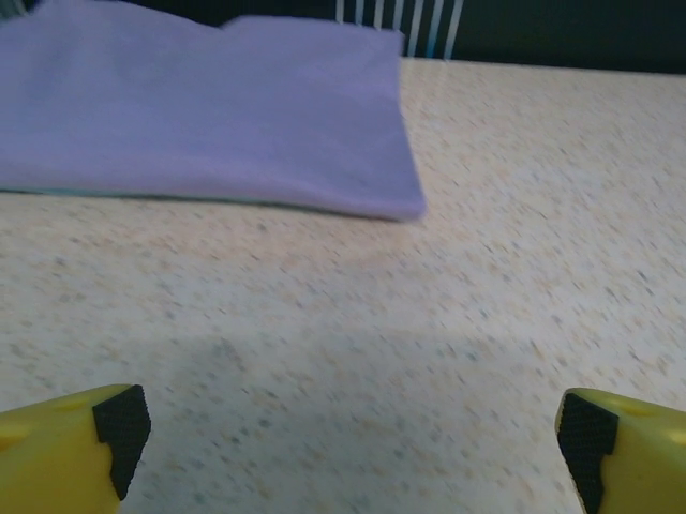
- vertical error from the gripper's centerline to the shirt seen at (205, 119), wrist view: 3.4 centimeters up.
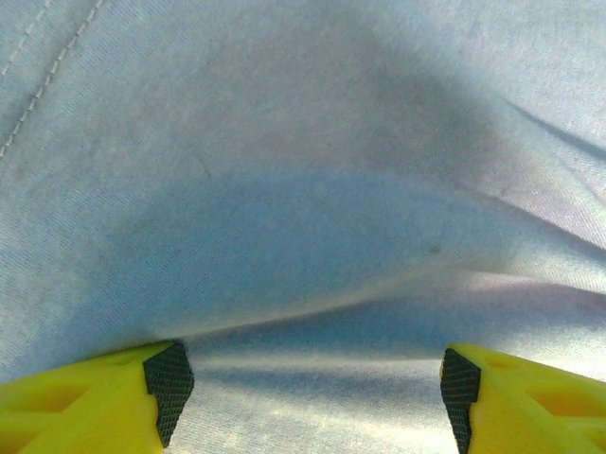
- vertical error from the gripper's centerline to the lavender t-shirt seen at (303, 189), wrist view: 3.8 centimeters up.
